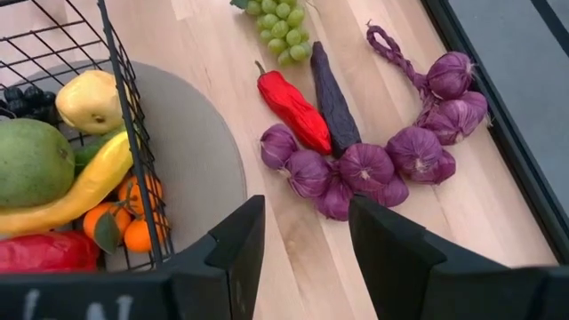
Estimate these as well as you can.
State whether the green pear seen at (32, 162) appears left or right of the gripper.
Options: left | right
left
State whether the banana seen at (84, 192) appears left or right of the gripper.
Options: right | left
left
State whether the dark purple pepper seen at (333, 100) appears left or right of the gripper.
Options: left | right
right
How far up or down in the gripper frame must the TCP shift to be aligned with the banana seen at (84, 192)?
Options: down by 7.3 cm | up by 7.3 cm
down by 7.3 cm
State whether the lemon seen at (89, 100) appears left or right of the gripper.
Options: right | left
left
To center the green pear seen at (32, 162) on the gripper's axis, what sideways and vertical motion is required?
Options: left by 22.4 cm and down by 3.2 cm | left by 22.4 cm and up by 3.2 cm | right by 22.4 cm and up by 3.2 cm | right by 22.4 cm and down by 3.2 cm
left by 22.4 cm and down by 3.2 cm
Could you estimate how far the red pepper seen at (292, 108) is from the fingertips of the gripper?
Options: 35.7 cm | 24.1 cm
24.1 cm
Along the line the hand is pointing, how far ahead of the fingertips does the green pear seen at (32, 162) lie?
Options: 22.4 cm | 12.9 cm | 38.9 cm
12.9 cm
